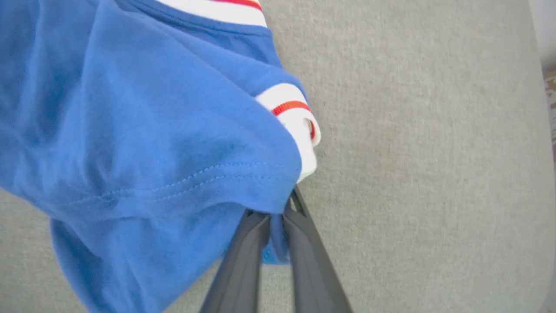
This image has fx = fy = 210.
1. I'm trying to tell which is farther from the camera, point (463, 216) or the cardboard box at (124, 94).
not in frame
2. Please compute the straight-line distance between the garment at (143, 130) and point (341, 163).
12.8 centimeters
